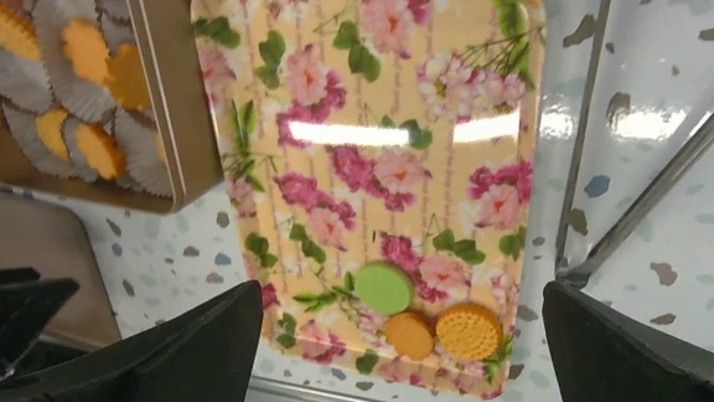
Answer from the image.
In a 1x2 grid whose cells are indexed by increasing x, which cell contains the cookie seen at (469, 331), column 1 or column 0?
Column 1.
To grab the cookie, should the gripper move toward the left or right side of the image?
Right.
